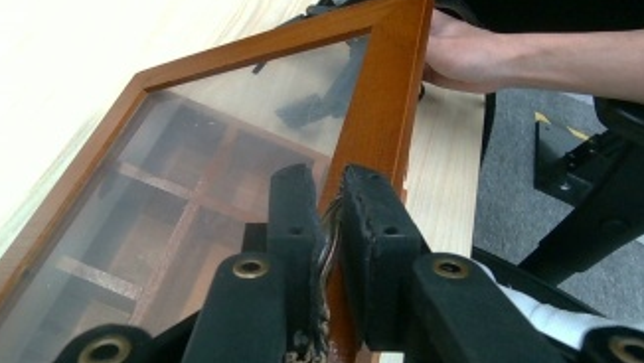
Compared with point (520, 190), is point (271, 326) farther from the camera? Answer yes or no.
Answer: No.
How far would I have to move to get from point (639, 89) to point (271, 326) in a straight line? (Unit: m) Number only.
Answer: 0.399
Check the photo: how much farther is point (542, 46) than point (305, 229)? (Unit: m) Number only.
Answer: 0.274
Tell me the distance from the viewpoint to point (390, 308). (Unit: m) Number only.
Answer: 0.081
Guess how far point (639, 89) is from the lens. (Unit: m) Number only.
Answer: 0.354
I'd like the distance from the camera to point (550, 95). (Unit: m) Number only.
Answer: 1.785
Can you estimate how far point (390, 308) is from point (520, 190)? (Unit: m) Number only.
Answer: 1.522
